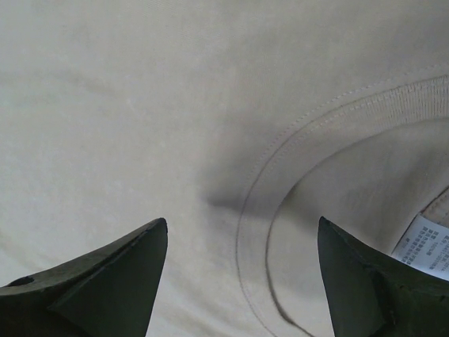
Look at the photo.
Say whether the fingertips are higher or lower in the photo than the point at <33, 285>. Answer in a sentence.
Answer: The fingertips are higher in the photo.
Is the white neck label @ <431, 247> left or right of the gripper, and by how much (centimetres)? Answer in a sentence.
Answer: The side offset from the fingertips to the white neck label @ <431, 247> works out to 9.4 cm right.
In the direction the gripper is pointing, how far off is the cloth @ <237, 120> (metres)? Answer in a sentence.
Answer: In the gripper's forward direction, the gap from the tips to the cloth @ <237, 120> measures 0.039 m.
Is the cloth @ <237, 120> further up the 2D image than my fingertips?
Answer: Yes.
